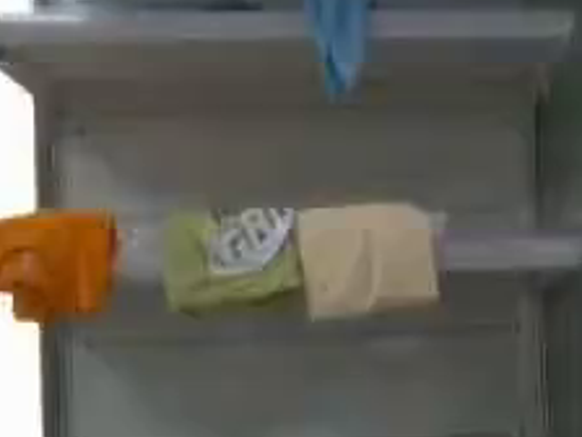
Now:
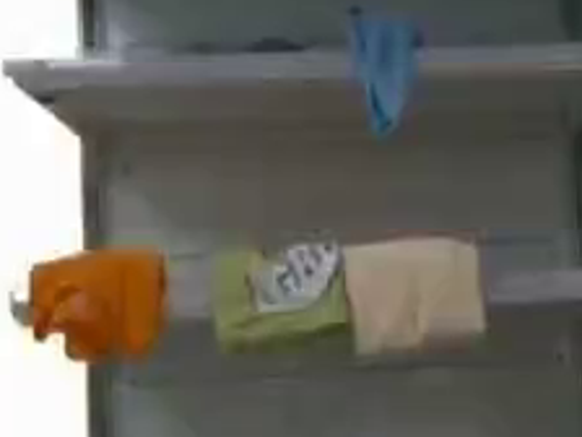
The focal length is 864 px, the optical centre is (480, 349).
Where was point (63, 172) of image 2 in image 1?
[15, 130]
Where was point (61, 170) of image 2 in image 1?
[12, 127]
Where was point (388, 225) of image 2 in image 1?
[347, 190]
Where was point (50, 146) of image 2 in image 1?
[1, 102]
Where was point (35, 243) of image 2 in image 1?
out of view
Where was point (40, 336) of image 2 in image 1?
out of view
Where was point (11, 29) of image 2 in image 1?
out of view
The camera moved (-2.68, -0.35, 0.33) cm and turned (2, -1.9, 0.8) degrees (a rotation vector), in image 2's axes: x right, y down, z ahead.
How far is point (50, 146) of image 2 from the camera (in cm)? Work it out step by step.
Same point in image 1: (1, 102)
Lens distortion: too large to triangulate
Depth by eye ≈ 174.7 cm
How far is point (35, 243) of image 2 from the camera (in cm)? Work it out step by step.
Same point in image 1: out of view, so can't triangulate
Depth by eye ≈ 175.8 cm
